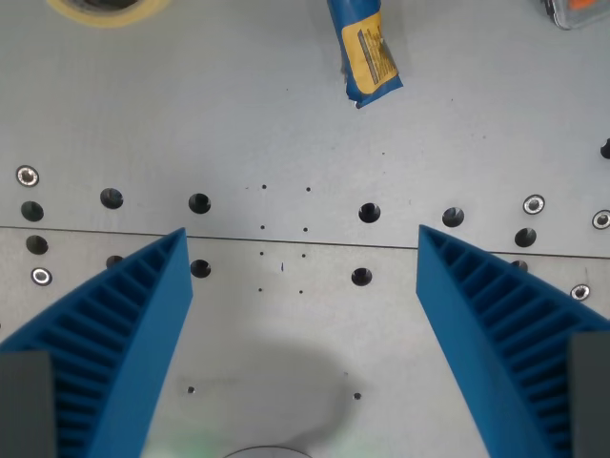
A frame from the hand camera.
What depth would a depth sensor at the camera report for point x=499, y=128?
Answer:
0.451m
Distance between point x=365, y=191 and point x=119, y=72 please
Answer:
0.209m
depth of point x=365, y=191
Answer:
0.472m
